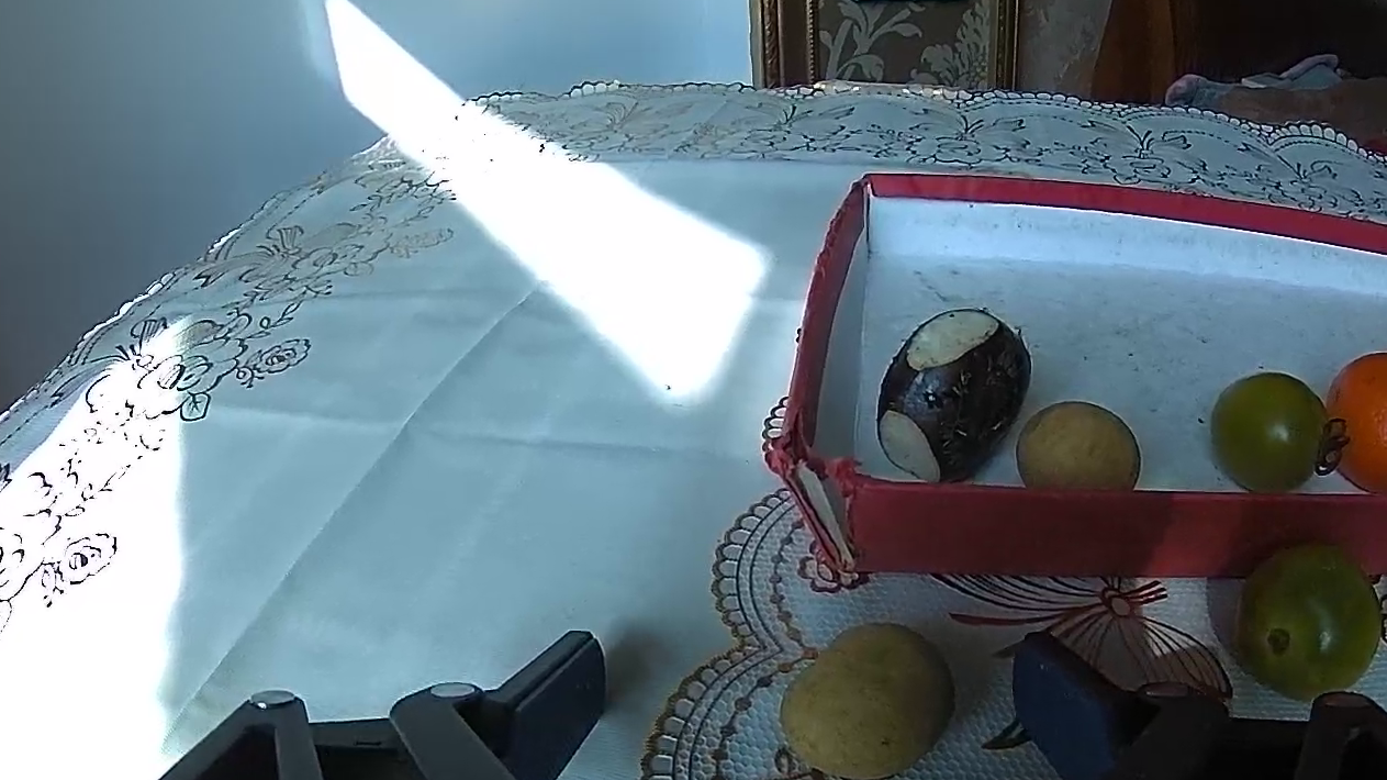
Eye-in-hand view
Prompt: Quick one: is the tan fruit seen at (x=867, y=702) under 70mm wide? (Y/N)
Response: Y.

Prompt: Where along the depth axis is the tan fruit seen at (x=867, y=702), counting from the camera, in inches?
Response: ~5.3in.

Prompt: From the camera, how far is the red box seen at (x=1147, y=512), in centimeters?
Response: ~16.1cm.

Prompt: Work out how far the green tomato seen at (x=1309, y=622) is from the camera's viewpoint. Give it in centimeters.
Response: ~14.1cm.

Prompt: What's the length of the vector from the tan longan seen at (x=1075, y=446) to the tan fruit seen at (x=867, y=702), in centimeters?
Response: ~8.6cm.

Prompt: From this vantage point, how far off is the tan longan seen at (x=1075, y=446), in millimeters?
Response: ~186mm.

